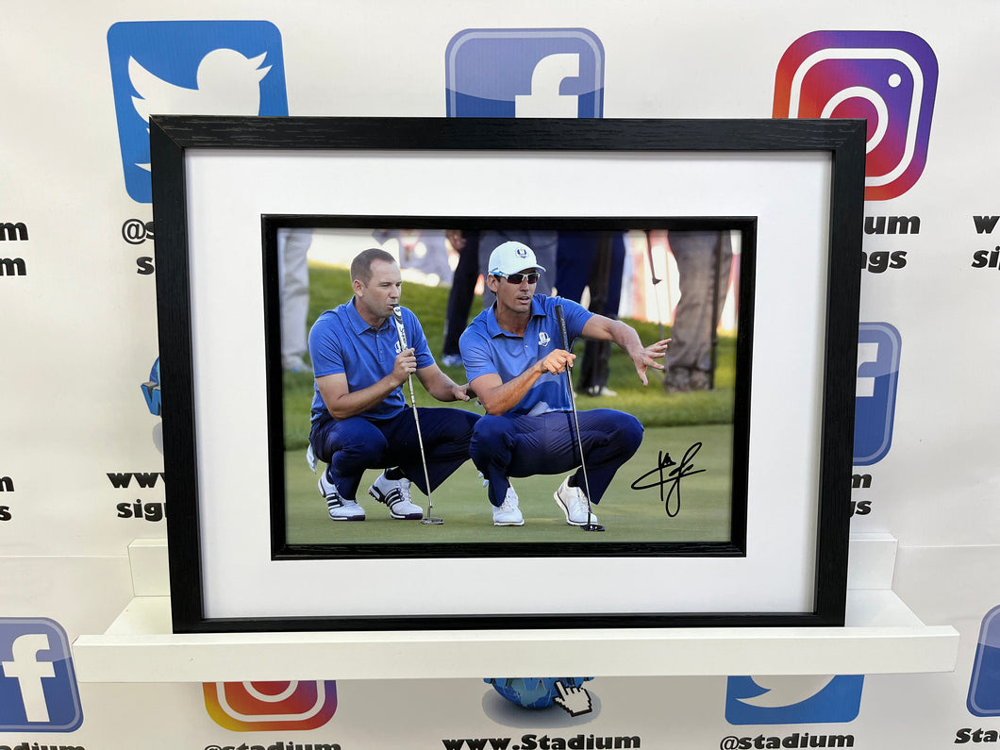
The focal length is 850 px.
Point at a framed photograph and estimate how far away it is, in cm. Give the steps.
Pixel: (605, 256)
Edge pixels: (160, 366), (855, 361)
Apparent size = √((855 − 160)² + (366 − 361)²) = 695 px
Real size ≈ 44.5 cm
Distance from the camera = focal length × real size ÷ apparent size = 850 × 44.5 ÷ 695 = 54.4 cm
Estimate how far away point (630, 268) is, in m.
0.545
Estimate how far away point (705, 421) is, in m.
0.553
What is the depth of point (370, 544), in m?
0.553
